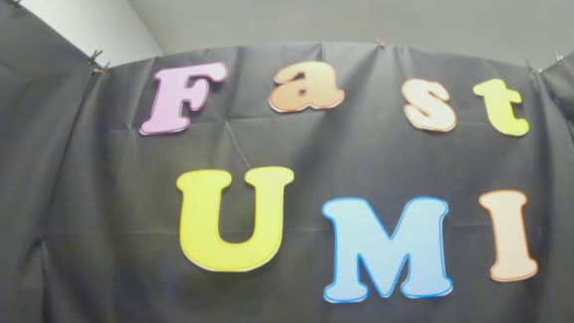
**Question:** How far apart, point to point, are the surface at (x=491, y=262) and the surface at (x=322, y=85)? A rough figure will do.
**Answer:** 92 cm

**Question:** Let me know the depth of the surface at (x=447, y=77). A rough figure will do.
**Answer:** 117 cm

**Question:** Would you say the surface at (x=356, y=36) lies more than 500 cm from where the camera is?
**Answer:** No

